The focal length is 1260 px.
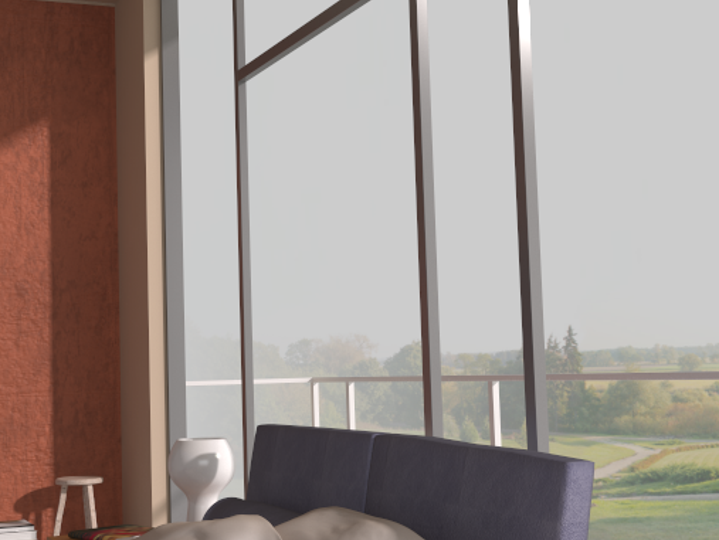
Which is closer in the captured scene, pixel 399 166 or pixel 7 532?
pixel 7 532

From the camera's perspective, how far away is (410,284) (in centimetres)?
2320

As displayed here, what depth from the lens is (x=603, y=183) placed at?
2245 centimetres

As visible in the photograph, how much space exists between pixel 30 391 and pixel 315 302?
676 inches

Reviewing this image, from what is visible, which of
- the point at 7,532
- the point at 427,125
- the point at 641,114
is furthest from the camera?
the point at 641,114

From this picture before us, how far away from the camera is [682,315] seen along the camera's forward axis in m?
22.0

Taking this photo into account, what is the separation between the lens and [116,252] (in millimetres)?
6721

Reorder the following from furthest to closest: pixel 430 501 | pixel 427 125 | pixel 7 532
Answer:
pixel 7 532 > pixel 427 125 > pixel 430 501

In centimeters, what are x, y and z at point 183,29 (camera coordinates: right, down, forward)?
(-348, -477, 2468)

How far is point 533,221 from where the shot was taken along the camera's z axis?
335 cm

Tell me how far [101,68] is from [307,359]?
1705 centimetres

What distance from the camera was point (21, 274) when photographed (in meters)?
6.49

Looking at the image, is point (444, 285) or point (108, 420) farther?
point (444, 285)

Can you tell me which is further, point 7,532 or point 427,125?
point 7,532

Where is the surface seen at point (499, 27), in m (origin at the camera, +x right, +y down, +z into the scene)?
(2.55, -4.43, 23.11)

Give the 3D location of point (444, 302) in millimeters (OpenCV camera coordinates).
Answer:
(1538, 592, 23003)

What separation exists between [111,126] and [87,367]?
1.31 m

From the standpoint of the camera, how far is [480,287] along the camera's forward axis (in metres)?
22.9

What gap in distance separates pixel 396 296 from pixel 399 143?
9.35ft

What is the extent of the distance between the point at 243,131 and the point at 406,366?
1792 cm

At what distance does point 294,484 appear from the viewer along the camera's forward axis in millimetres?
3538

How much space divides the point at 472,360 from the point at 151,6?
17.0 metres

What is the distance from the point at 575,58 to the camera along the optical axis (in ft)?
74.6
